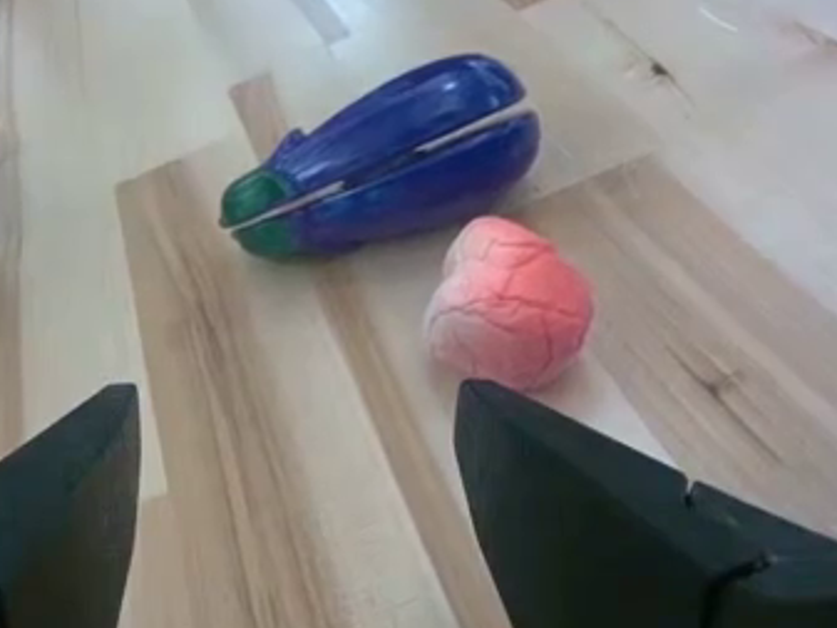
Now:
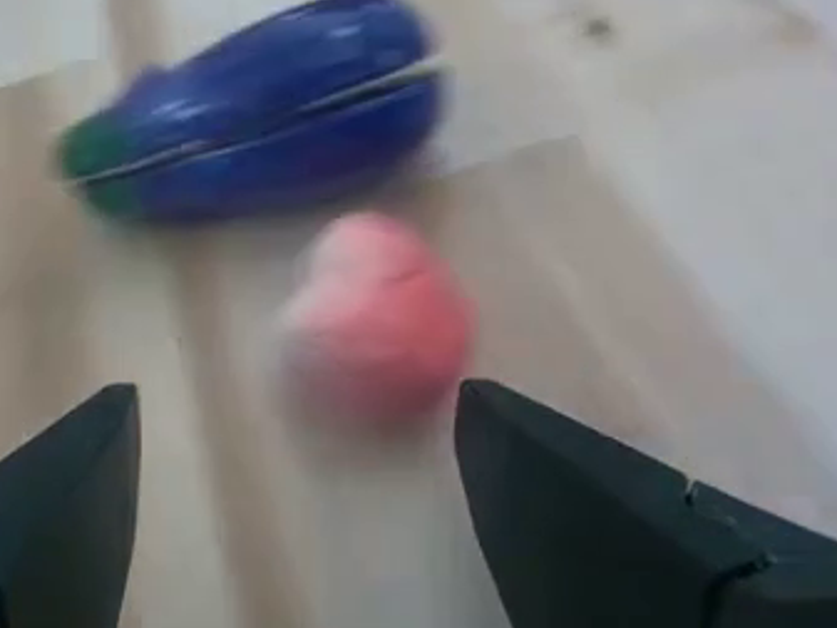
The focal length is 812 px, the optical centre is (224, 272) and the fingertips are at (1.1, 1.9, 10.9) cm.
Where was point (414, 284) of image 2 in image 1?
[542, 264]
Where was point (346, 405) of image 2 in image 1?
[495, 370]
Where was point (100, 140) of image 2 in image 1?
[252, 193]
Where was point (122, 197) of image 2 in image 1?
[274, 236]
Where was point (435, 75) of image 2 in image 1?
[527, 115]
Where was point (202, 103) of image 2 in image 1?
[335, 153]
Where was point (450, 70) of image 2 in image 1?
[534, 113]
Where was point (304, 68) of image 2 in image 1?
[418, 118]
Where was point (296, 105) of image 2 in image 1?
[414, 147]
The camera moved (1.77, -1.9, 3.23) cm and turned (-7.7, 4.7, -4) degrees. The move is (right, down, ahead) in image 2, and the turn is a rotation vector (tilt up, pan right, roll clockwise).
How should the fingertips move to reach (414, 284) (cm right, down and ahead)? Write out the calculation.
Same point in image 1: (542, 264)
Lens distortion: small
Without the rotation = (542, 264) rotated by (7.7, -4.7, 4) degrees = (473, 175)
Shift in y = 175 - 284 = -109 px
Pixels from centre = 175 - 272 = -97 px
Depth = (focal length * move down - pixels from centre * move ahead) / shift = (812 * (-1.9) - (-97) * 3.23) / (-109) = (-1542.8 - (-313.31)) / (-109) = -1229.49 / (-109) = 11.3 cm
Right of the camera = (x - centre x) * depth / focal length = (414 - 224) * 11.3 / 812 = 2.6 cm
Down from the camera = (y - centre y) * depth / focal length = (284 - 272) * 11.3 / 812 = 0.2 cm
From the fingertips = (right, down, depth) - fingertips = (2.6, 0.2, 11.3) - (1.1, 1.9, 10.9) = (1.5, -1.7, 0.4) cm
Between the fingers? maybe
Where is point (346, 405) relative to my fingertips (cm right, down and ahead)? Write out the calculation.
Same point in image 1: (495, 370)
Lens distortion: small
Without the rotation = (495, 370) rotated by (7.7, -4.7, 4) degrees = (417, 275)
Shift in y = 275 - 405 = -130 px
Pixels from centre = 275 - 272 = 3 px
Depth = (focal length * move down - pixels from centre * move ahead) / shift = (812 * (-1.9) - 3 * 3.23) / (-130) = (-1542.8 - 9.69) / (-130) = -1552.49 / (-130) = 11.9 cm
Right of the camera = (x - centre x) * depth / focal length = (346 - 224) * 11.9 / 812 = 1.8 cm
Down from the camera = (y - centre y) * depth / focal length = (405 - 272) * 11.9 / 812 = 1.9 cm
From the fingertips = (right, down, depth) - fingertips = (1.8, 1.9, 11.9) - (1.1, 1.9, 10.9) = (0.7, 0.0, 1.0) cm
Between the fingers? maybe
